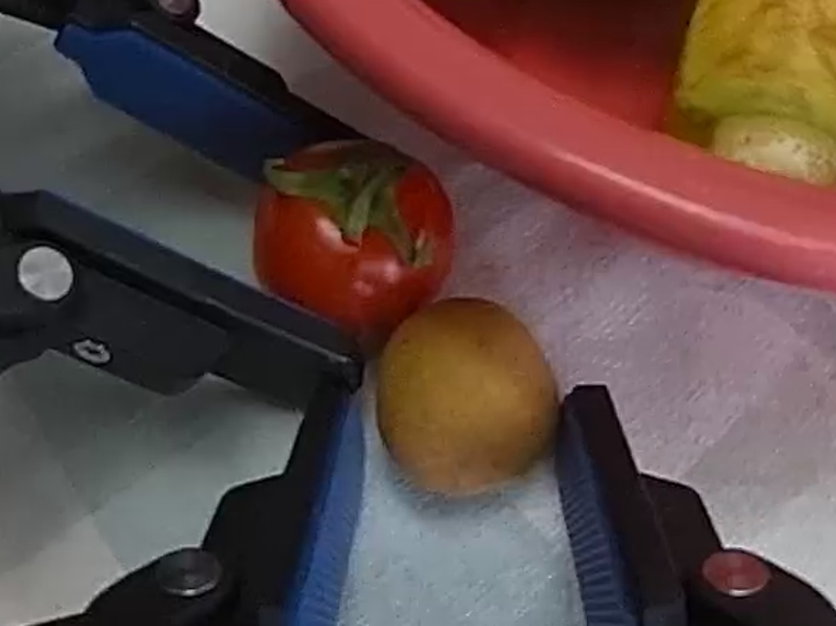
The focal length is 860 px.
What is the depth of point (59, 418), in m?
0.130
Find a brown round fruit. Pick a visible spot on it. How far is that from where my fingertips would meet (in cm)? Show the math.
Where the fingertips would meet: at (463, 430), depth: about 12.9 cm
Brown round fruit: at (463, 381), depth: about 11.1 cm
Forward = object depth - fingertip depth = 11.1 - 12.9 = -1.8 cm
Right of the fingertips: about 0.0 cm
Down from the fingertips: about -1.2 cm
Distance = sqrt(forward^2 + right^2 + down^2) = sqrt((-1.8)^2 + 0.0^2 + (-1.2)^2) = 2.2 cm
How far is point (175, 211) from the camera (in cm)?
15.4
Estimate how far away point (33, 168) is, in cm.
16.1
